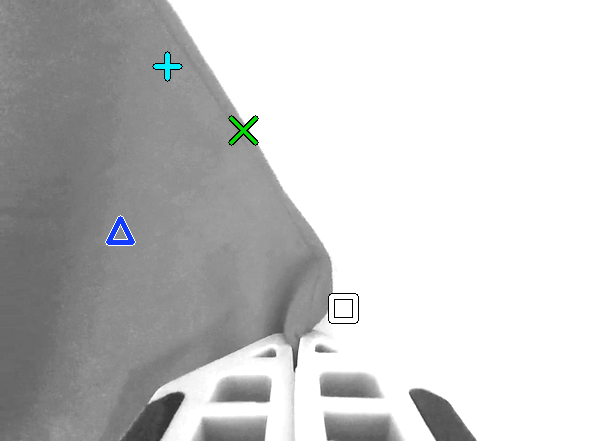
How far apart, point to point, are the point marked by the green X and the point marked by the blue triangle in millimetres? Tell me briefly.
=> 41 millimeters
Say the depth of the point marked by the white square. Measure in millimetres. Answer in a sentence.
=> Its depth is about 96 millimeters.
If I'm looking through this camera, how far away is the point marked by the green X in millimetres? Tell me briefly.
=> 92 millimeters from the camera.
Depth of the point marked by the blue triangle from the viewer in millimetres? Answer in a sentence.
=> The camera is 93 millimeters from the point marked by the blue triangle.
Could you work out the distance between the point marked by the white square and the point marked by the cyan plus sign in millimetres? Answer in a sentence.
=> The distance is about 77 millimeters.
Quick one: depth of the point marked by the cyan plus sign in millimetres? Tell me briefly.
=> Looks like 90 millimeters.
